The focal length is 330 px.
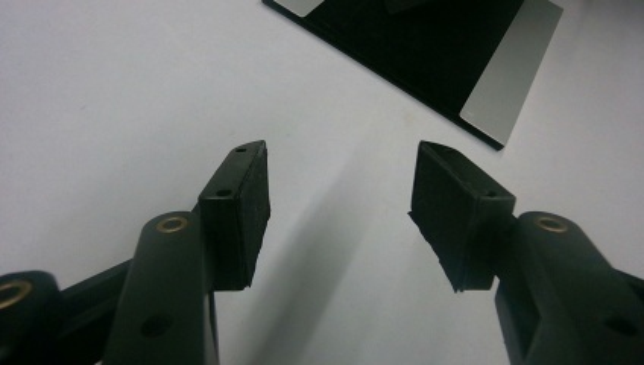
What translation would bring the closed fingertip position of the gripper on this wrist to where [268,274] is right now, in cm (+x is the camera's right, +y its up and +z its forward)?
(-2.5, -3.9, 1.7)

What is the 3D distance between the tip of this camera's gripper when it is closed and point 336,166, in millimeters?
46

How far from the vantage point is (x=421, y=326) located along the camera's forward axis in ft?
0.416

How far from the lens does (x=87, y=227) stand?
12.0 centimetres

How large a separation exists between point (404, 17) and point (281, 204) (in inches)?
6.02

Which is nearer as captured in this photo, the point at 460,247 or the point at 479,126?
the point at 460,247

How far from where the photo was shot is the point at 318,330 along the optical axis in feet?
0.390

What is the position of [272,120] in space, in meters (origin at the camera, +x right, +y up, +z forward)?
(-0.024, 0.030, 0.158)

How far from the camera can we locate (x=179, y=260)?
2.52 inches

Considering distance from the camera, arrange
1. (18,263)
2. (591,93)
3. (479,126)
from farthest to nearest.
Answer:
(591,93)
(479,126)
(18,263)

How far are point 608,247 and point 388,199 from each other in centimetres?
11.5

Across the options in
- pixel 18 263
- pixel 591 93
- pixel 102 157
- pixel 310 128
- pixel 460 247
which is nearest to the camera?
pixel 460 247

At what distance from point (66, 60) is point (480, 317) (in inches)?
8.47

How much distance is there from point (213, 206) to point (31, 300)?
35 mm

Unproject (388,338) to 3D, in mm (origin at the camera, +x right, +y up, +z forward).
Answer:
(24, -58, 122)

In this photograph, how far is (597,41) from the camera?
24.9 cm

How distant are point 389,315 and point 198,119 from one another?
0.117 meters

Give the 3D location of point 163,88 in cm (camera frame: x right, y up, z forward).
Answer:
(-7.5, 4.4, 15.4)

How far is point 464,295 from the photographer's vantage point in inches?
5.35

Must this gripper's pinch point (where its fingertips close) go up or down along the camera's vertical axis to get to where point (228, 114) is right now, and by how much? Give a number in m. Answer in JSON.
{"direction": "up", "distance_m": 0.027}

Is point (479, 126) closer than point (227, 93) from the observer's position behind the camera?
No

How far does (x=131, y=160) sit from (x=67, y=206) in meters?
0.028

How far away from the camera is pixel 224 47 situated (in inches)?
6.83

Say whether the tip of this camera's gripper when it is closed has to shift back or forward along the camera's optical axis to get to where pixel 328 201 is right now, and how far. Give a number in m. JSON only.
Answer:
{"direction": "forward", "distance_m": 0.036}

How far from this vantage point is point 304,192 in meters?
0.144

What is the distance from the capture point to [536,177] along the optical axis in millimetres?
174

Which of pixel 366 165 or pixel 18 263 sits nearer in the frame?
pixel 18 263
